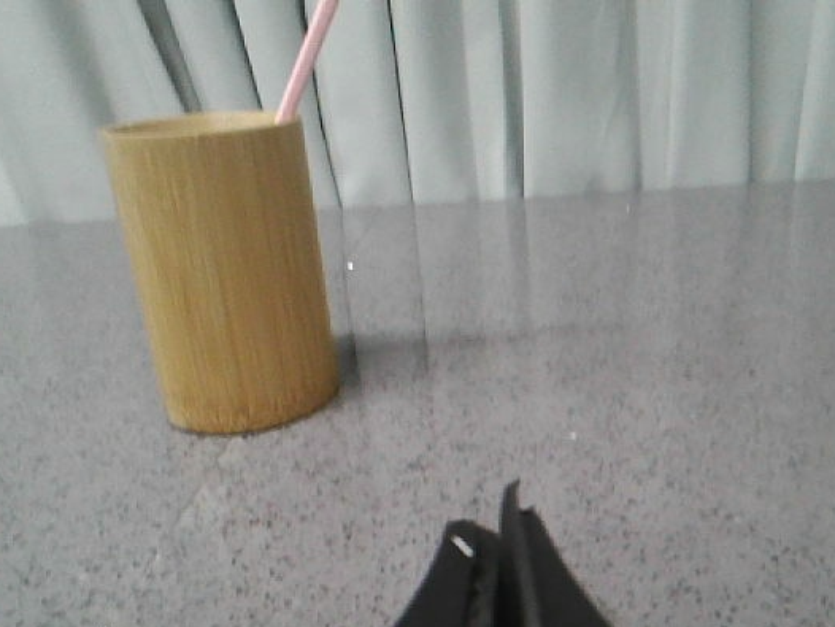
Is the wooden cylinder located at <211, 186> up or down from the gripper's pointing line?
up

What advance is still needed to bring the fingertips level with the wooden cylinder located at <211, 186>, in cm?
21.0

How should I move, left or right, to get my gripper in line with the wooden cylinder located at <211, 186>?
left

